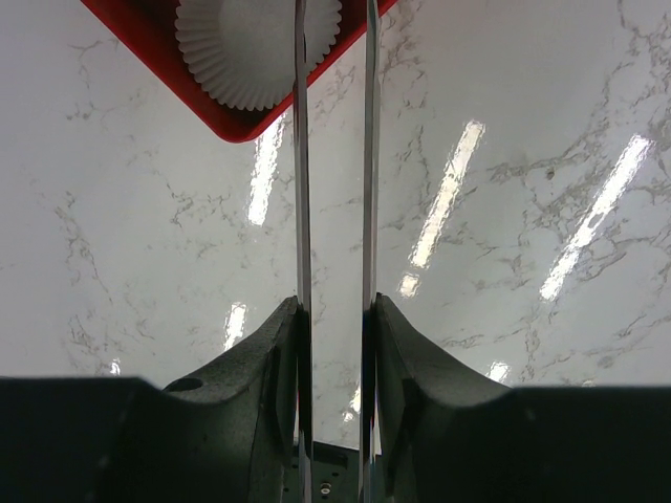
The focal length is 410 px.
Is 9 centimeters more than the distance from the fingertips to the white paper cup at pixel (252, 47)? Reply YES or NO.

NO

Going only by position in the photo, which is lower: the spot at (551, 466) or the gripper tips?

the spot at (551, 466)

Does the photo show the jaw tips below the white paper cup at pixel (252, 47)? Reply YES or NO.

YES

